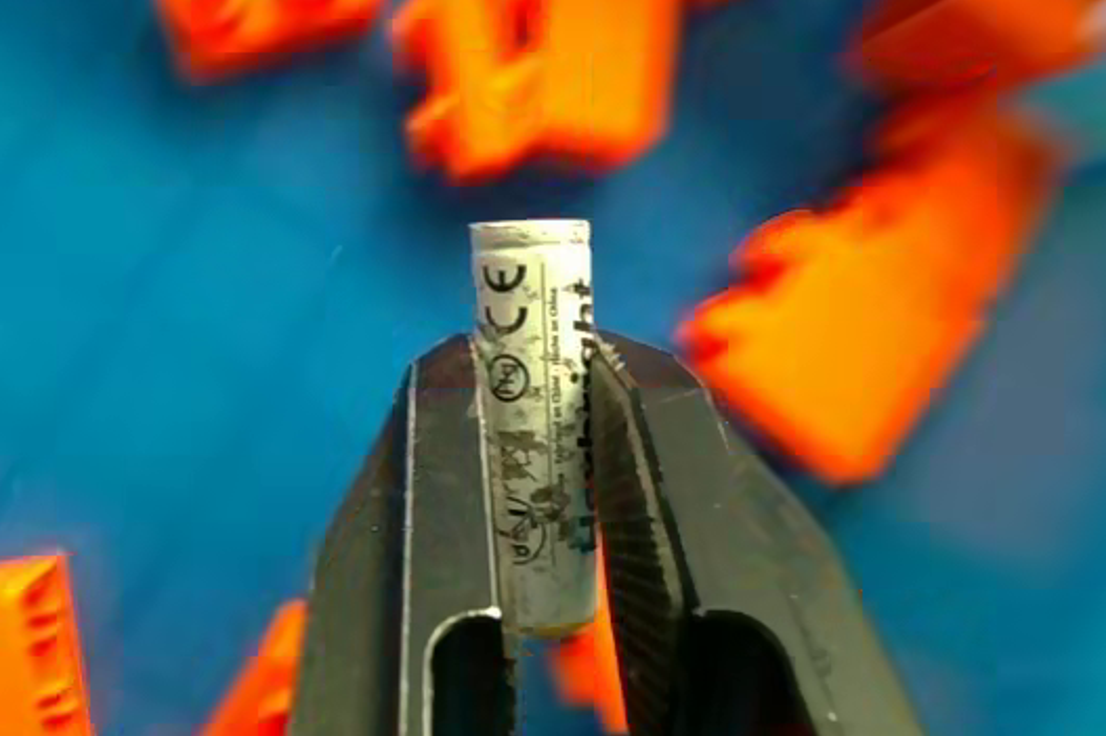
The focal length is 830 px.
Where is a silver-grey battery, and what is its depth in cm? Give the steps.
Position in the image: (532, 416)
Edge pixels: (531, 220), (539, 633)
Span in the image = √((539 − 531)² + (633 − 220)²) = 413 px
True span ≈ 4.7 cm
Distance from the camera = focal length × true span / span in the image = 830 × 4.7 / 413 = 9.4 cm
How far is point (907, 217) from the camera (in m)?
0.14
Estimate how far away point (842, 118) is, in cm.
15.2
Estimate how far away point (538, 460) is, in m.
0.09
